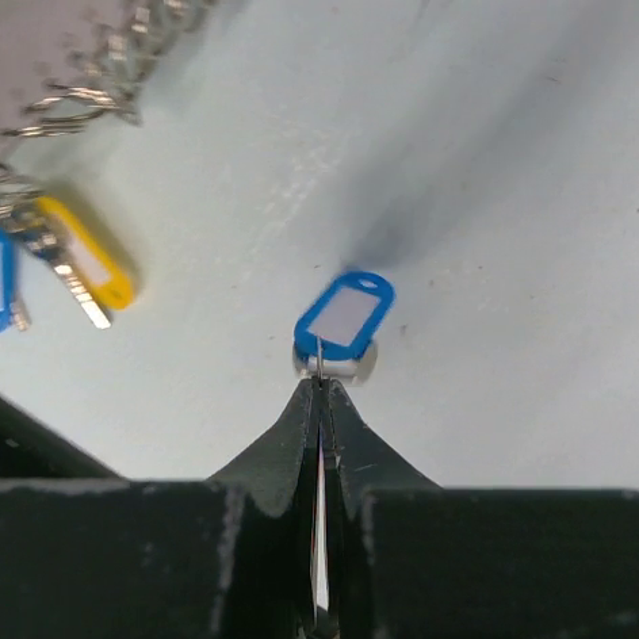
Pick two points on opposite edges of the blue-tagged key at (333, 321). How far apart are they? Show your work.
True size: about 2.2 cm
Endpoints: (305, 313), (374, 334)
Size in pixels = sqrt((374 - 305)^2 + (334 - 313)^2) = 72 px
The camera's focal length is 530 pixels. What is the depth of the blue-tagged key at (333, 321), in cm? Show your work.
Depth = focal length * true size / size in pixels = 530 * 2.2 / 72 = 16.2 cm
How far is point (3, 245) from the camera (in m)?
0.193
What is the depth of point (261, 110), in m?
0.175
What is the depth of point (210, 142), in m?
0.181
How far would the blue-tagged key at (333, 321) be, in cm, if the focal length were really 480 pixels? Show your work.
Depth = focal length * true size / size in pixels = 480 * 2.2 / 72 = 14.7 cm
